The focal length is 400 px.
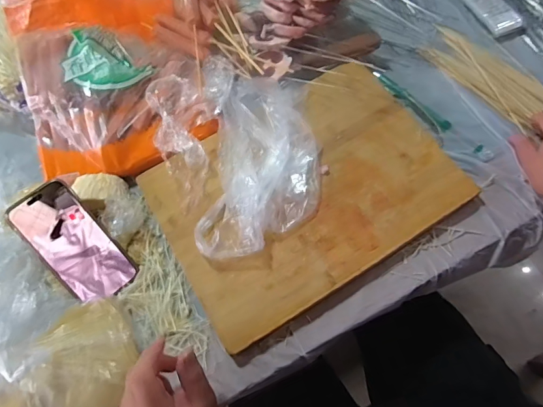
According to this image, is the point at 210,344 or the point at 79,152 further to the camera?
the point at 79,152

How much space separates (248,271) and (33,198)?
0.28m

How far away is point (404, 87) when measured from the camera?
0.61 m

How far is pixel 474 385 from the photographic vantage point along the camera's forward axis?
554mm

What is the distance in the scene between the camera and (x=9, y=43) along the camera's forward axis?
0.59 metres

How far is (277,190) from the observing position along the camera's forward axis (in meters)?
0.52

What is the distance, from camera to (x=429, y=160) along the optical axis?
52.4cm

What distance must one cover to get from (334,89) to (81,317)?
458mm

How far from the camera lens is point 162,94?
0.56 meters

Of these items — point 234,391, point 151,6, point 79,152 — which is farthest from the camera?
point 151,6

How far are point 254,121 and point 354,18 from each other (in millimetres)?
275

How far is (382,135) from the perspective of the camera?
559mm

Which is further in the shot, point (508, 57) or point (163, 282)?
point (508, 57)

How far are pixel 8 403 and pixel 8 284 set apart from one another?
139 millimetres

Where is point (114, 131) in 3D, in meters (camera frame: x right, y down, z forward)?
(-0.217, -0.100, 0.556)

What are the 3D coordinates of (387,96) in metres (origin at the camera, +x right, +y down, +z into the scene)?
(0.169, -0.155, 0.574)

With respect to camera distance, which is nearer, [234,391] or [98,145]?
[234,391]

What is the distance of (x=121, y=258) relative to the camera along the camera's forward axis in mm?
517

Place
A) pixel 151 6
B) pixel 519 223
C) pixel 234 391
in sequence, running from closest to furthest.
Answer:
pixel 234 391, pixel 519 223, pixel 151 6

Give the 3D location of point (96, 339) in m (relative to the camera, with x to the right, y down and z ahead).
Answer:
(-0.201, 0.156, 0.462)

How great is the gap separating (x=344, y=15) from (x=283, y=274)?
1.462 ft

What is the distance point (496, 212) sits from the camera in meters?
0.51

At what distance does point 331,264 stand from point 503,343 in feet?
3.23
